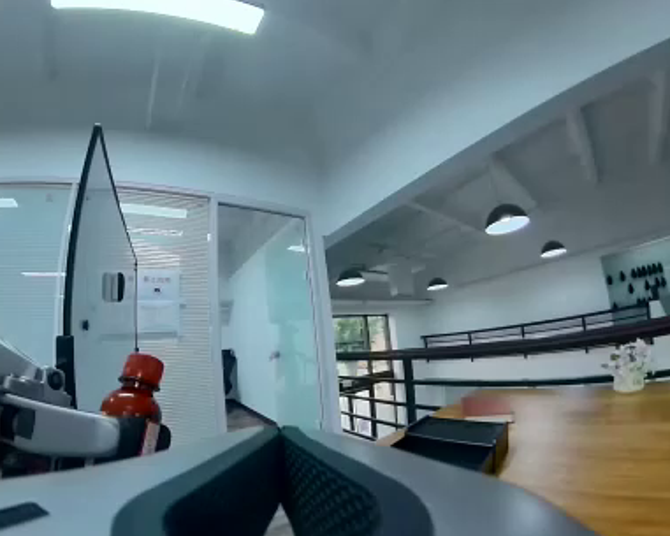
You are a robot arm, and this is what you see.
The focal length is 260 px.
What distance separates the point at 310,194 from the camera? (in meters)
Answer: 2.74 meters
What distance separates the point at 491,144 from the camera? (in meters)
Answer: 1.52 meters
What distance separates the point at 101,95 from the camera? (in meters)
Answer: 1.72 meters
